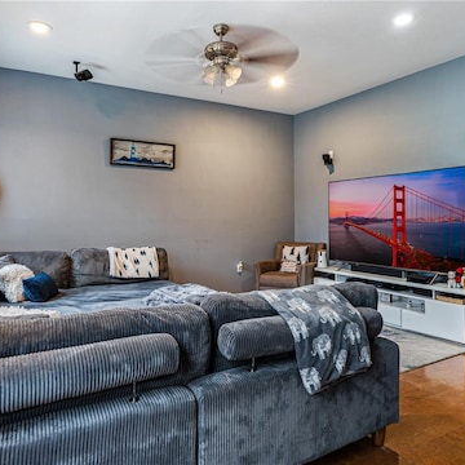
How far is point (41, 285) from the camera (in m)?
3.279
